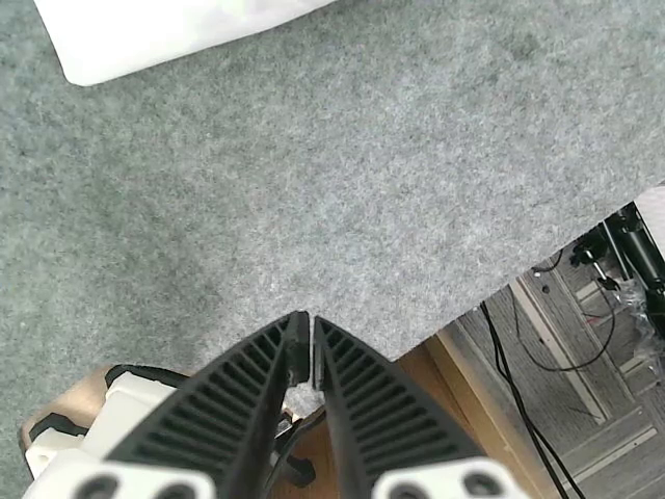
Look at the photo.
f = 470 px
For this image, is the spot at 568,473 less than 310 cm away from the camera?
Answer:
Yep.
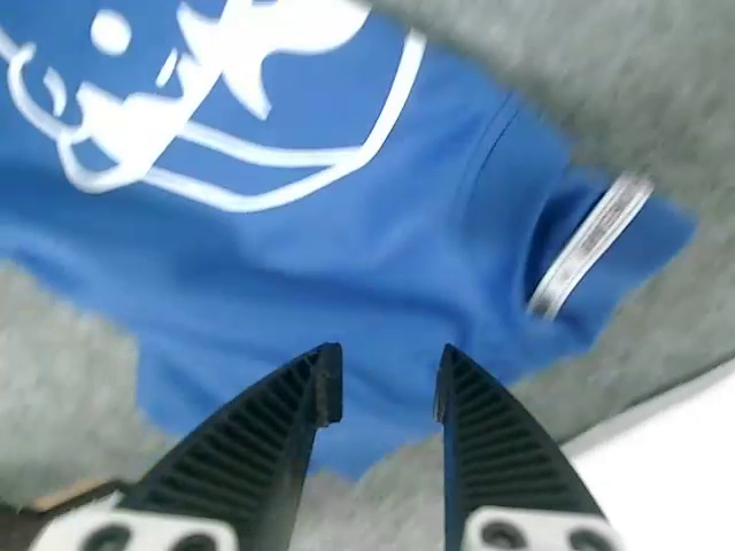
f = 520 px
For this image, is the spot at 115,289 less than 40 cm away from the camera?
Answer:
Yep.
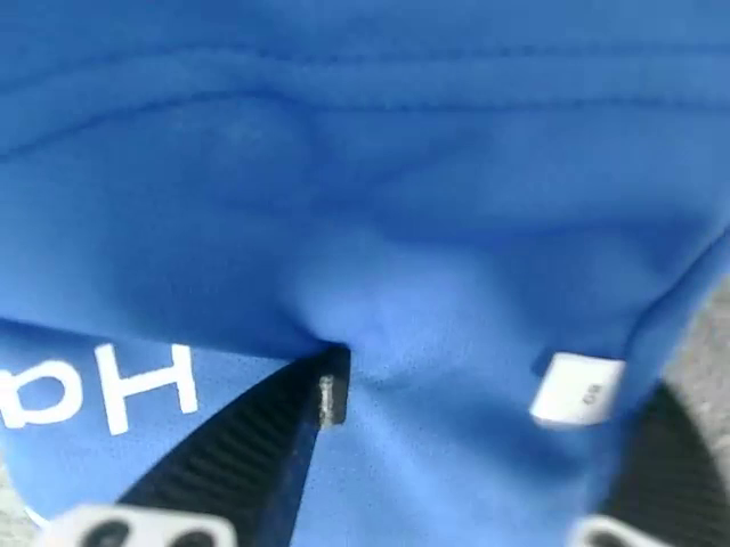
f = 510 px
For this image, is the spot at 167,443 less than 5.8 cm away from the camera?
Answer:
Nope.
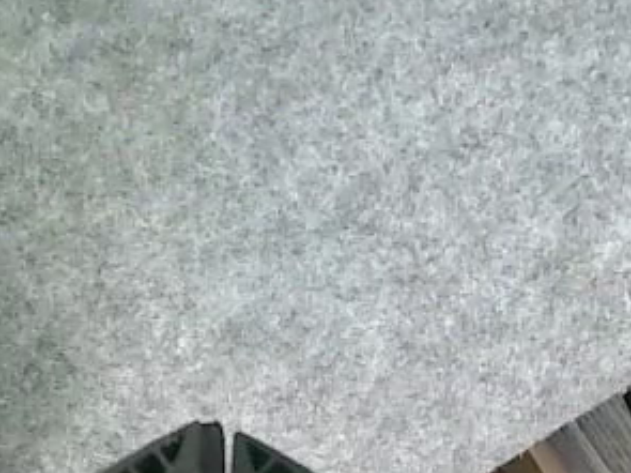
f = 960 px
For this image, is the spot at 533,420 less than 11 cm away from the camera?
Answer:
Nope.
